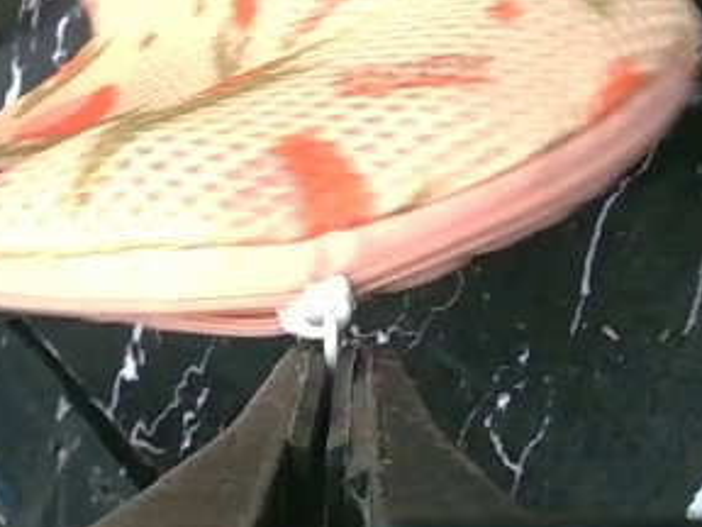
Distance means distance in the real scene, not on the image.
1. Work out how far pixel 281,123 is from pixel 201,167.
Pixel 281,123 and pixel 201,167 are 1.3 cm apart.
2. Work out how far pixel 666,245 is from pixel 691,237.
Pixel 666,245 and pixel 691,237 are 0.6 cm apart.
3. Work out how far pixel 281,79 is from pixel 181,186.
Pixel 281,79 and pixel 181,186 are 2.6 cm apart.
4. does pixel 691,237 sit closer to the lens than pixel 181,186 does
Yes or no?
no
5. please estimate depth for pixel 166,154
Measured from the camera, pixel 166,154 is 14.9 cm away.
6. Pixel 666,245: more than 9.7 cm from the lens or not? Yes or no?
yes
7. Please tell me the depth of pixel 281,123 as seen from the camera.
The distance between the lens and pixel 281,123 is 15.1 cm.
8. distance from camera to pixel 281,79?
From the lens, pixel 281,79 is about 16.1 cm away.
